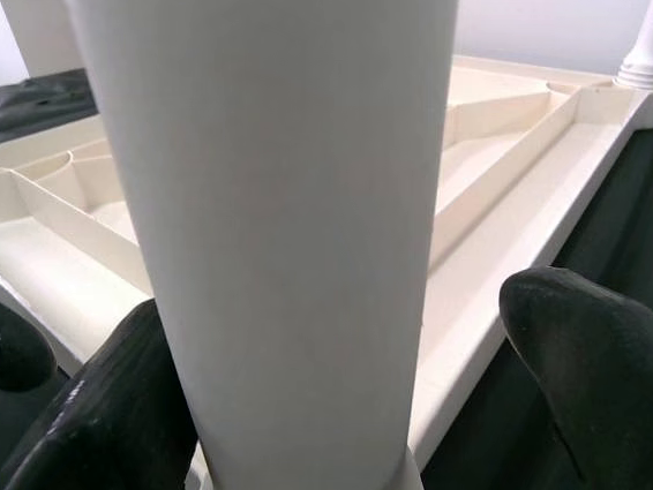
[request] Give the depth of the point at (x=548, y=343) relative to the camera. In cm, please.
[reply] Looks like 8.0 cm.
[request] Give me the depth of the point at (x=141, y=239). In cm, please.
[reply] That's 5.7 cm.
[request] The point at (x=630, y=174) or the point at (x=519, y=316): which one is farther away from the camera?
[reply] The point at (x=630, y=174) sits farther back.
[request] The point at (x=239, y=475) is how far from the camera, in cm?
[reply] 6.9 cm, roughly.
[request] The point at (x=646, y=166): how much farther than the point at (x=195, y=276), in cm?
[reply] Close to 32.6 cm.
[request] How far is the point at (x=548, y=343) to the point at (x=195, y=276), in cm?
[reply] My estimate is 6.1 cm.
